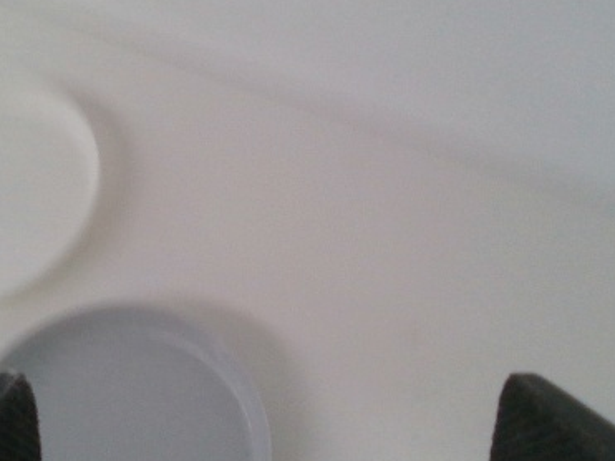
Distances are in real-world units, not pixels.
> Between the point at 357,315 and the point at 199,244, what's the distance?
114 mm
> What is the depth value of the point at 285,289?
479 mm
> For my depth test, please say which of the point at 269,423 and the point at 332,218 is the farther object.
The point at 332,218
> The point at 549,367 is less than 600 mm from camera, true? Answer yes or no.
Yes
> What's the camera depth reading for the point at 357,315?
469 mm
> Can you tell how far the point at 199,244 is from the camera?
496 mm
